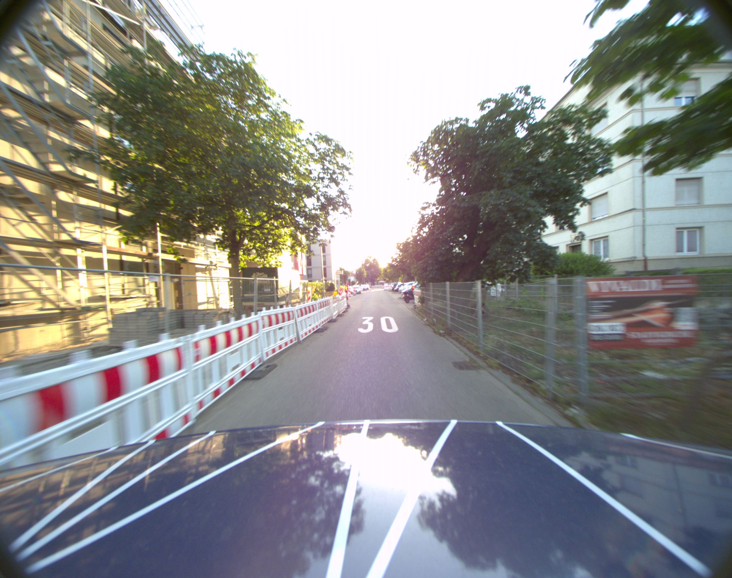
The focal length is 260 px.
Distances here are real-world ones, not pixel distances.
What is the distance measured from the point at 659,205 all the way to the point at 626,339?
20488 millimetres

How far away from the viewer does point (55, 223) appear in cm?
868

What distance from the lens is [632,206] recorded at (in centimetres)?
1591

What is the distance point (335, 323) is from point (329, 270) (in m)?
50.6

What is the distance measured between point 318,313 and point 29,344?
8763mm

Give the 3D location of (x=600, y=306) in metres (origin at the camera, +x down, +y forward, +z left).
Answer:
(0.16, 2.97, -2.69)

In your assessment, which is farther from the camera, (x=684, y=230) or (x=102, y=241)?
(x=684, y=230)

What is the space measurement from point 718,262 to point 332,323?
2360 cm

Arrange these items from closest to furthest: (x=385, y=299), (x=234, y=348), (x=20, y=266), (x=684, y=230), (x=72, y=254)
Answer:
1. (x=234, y=348)
2. (x=20, y=266)
3. (x=72, y=254)
4. (x=684, y=230)
5. (x=385, y=299)

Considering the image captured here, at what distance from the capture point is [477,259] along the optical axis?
33.4ft

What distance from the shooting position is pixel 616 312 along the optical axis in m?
2.98

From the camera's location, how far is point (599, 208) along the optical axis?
60.5 ft

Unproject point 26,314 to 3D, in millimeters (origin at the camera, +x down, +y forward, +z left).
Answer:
(671, 7659, 10142)

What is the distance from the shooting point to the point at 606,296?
115 inches

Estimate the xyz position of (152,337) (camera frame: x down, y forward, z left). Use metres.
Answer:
(1.27, 7.06, 5.91)

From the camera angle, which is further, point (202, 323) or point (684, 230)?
point (684, 230)

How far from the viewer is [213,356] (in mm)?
3560

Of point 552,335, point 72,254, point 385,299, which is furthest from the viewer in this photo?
point 385,299

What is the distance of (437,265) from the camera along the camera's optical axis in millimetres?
9947

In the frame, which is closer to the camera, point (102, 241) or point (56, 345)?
point (56, 345)

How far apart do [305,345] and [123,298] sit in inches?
356

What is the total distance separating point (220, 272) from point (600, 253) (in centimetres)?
2706

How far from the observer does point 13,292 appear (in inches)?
302
